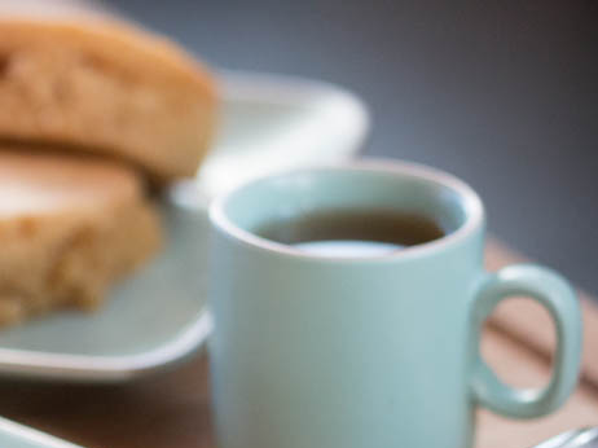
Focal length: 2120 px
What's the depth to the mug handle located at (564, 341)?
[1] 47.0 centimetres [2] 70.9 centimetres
1
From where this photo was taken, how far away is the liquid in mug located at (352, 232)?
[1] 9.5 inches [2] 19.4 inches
2
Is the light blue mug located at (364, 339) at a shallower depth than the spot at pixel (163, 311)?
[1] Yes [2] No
1
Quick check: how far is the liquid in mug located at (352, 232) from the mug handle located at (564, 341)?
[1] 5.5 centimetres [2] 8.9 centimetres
1
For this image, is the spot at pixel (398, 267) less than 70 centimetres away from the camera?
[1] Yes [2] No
1
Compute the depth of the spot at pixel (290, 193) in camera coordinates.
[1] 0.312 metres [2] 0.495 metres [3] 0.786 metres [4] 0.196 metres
2
